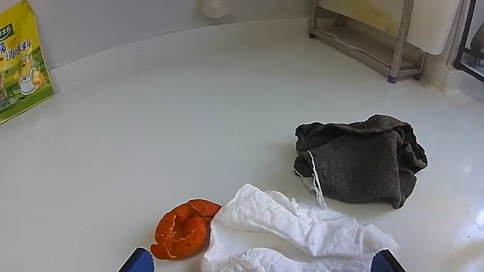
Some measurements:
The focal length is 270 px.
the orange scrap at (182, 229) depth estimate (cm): 15.4
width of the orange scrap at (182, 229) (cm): 3.0
